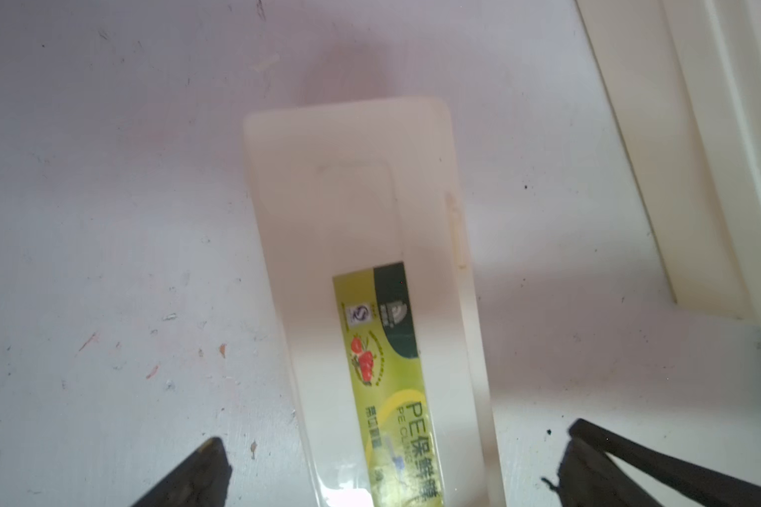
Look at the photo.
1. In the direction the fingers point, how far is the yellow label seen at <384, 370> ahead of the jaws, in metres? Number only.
0.046
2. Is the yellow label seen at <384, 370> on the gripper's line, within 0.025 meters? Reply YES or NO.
YES
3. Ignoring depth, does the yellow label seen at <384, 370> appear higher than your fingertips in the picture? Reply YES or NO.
YES
